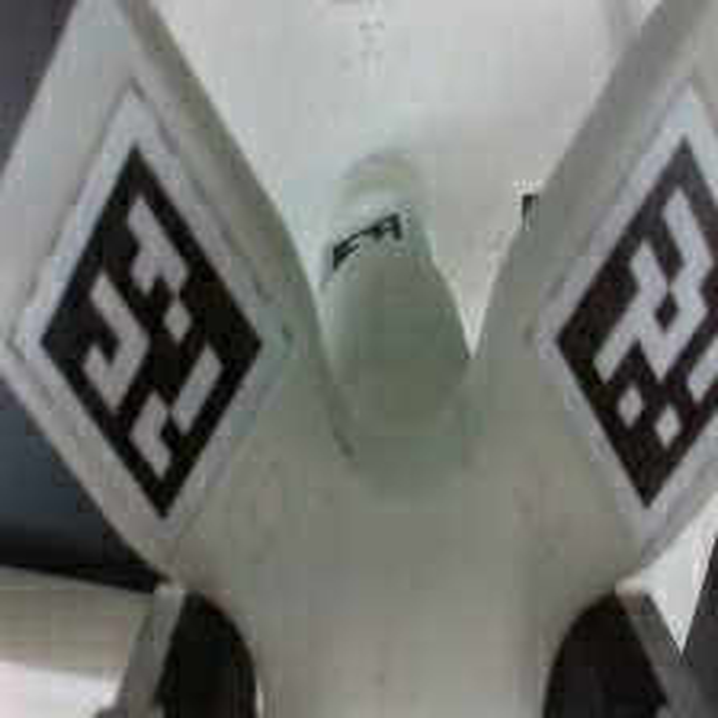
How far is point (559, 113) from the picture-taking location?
179 mm

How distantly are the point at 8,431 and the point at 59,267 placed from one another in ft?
0.582

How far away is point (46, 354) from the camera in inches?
2.38

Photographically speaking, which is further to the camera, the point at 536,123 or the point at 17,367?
the point at 536,123

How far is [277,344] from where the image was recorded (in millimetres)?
62

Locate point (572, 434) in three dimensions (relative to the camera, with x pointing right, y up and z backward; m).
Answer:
(0.027, -0.006, -0.065)

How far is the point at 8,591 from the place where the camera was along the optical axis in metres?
0.219

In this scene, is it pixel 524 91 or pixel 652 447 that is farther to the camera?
pixel 524 91

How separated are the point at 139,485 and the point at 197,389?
0.44 inches

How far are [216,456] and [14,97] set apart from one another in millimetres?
164

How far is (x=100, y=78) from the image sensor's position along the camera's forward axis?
0.054m

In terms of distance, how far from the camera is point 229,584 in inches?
2.75

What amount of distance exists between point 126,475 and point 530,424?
0.052 m

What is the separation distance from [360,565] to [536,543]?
2.4 cm

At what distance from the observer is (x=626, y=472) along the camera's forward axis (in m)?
0.066

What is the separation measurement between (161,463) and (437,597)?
0.126 feet

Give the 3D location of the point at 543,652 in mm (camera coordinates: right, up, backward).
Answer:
(26, -24, -74)

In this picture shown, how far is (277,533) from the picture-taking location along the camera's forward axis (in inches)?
2.68

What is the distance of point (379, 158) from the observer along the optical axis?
0.176 m

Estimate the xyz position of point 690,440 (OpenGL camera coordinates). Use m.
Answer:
(0.042, -0.006, -0.065)
